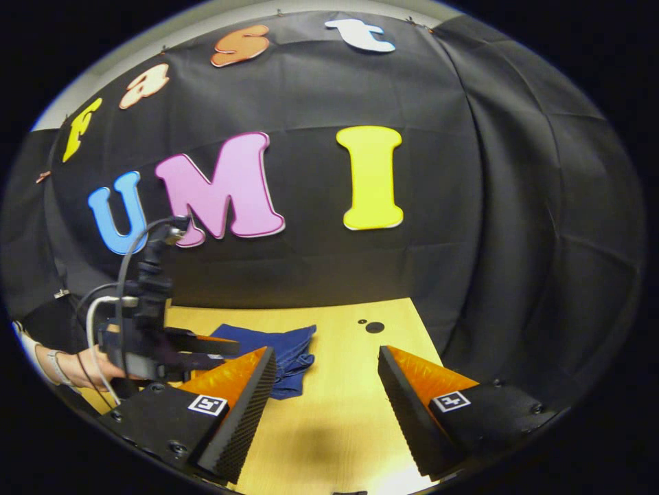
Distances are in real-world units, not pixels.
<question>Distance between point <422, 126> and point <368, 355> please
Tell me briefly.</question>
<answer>0.73m</answer>
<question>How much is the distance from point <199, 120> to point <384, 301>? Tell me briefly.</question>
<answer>Estimated: 0.88m.</answer>
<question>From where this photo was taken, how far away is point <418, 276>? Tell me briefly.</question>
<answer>It's 0.69m away.</answer>
